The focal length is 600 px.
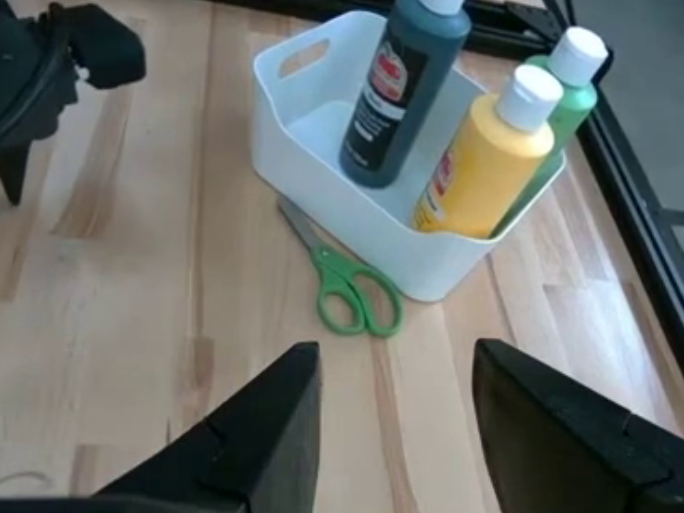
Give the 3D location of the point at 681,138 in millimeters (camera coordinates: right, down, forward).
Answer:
(1347, -468, 2382)

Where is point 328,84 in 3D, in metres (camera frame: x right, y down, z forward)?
(-0.011, -0.136, 0.483)

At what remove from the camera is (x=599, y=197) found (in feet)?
1.780

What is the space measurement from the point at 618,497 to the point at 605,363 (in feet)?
1.312

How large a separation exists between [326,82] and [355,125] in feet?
0.225

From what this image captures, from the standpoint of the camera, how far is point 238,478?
0.061 m

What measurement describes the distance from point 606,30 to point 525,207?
2.817 meters

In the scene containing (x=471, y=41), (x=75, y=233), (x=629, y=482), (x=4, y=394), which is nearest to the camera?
(x=629, y=482)

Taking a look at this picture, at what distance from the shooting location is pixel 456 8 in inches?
14.33

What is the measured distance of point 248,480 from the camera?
6.1 cm

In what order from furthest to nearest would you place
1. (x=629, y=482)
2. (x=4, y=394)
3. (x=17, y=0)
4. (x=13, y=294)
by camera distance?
(x=17, y=0)
(x=13, y=294)
(x=4, y=394)
(x=629, y=482)

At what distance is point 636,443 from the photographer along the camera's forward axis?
6.9 centimetres

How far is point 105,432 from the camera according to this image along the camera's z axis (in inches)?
12.17

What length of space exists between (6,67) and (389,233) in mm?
221

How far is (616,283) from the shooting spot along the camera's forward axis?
48.1 cm

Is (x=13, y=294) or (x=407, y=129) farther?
(x=407, y=129)

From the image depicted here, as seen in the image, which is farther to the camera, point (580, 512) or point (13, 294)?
point (13, 294)

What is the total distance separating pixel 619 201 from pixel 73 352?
0.453 meters

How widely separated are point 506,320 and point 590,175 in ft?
0.691

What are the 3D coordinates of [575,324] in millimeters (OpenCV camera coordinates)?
(172, 50, 442)

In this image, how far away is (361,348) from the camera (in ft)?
1.248

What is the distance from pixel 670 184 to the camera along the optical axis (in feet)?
7.104

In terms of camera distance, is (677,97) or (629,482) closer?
(629,482)
